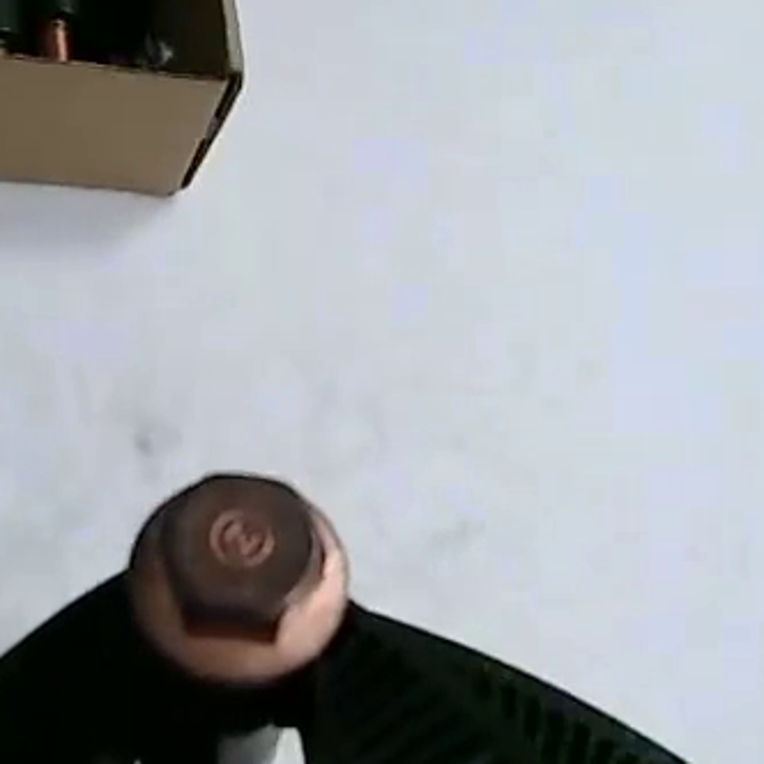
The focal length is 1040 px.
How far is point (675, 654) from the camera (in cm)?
31.1
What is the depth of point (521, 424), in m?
0.32
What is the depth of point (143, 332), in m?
0.28
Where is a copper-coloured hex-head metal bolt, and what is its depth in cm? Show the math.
Pixel: (238, 571)
Edges: (163, 505), (315, 657)
Size in pixels = √((315 - 163)² + (657 - 505)²) = 215 px
True size ≈ 2.3 cm
Depth = focal length × true size / size in pixels = 1040 × 2.3 / 215 = 11.1 cm
